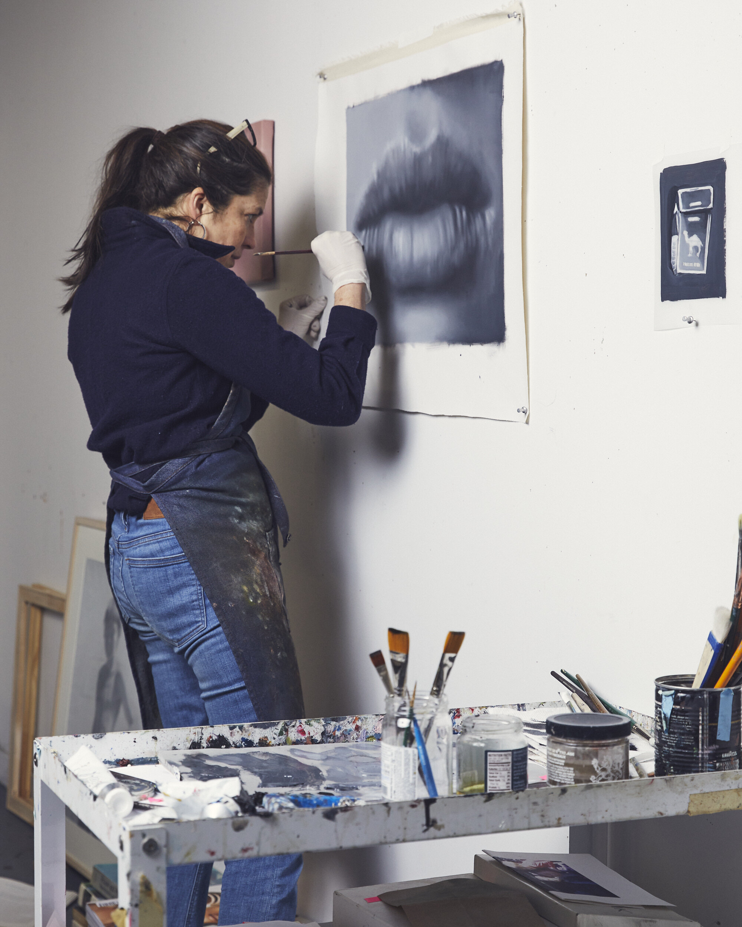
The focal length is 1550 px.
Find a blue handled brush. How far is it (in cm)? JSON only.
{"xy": [424, 760], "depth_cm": 172.8}
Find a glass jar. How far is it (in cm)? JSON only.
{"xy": [406, 747], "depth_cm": 172.9}
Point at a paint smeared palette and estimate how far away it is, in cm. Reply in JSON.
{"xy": [288, 768], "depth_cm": 186.9}
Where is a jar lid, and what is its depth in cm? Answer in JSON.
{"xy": [589, 726], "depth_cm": 177.6}
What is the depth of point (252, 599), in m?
2.456
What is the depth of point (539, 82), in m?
2.361
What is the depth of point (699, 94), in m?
2.105
